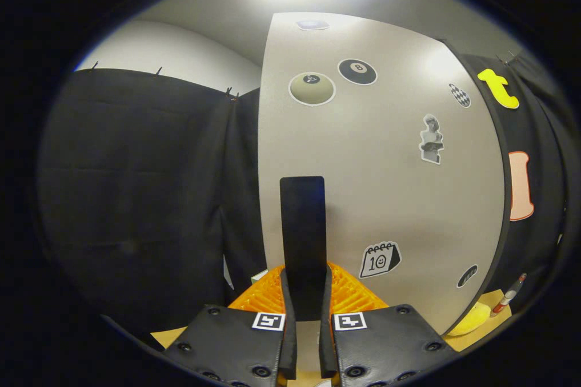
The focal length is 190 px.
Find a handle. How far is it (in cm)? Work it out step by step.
Location: (301, 226)
Edge pixels: (284, 249), (326, 247)
Apparent span = √((326 − 284)² + (249 − 247)²) = 42 px
True span ≈ 2.8 cm
Depth = focal length × true span ÷ apparent span = 190 × 2.8 ÷ 42 = 12.7 cm
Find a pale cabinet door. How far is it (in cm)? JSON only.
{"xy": [399, 192], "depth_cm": 15.6}
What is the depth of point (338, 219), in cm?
15.3
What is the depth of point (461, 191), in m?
0.160
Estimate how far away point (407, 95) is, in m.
0.158
